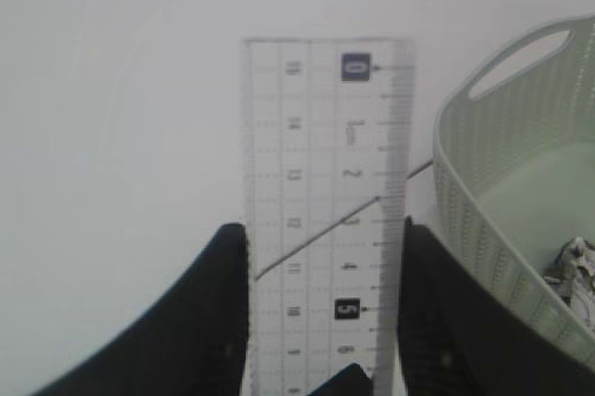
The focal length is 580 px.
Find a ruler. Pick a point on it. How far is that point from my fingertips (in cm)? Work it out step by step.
Where the fingertips would meet: at (323, 267), depth ≈ 12.0 cm
Ruler: at (327, 107), depth ≈ 10.4 cm
Forward = object depth − fingertip depth = 10.4 − 12.0 = -1.6 cm
Right of the fingertips ≈ 0.0 cm
Down from the fingertips ≈ -3.3 cm
Straight-line distance = √(forward² + right² + down²) = √((-1.6)² + 0.0² + (-3.3)²) = 3.7 cm
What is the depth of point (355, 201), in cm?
11.0
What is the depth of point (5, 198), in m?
0.357
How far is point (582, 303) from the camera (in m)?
0.267
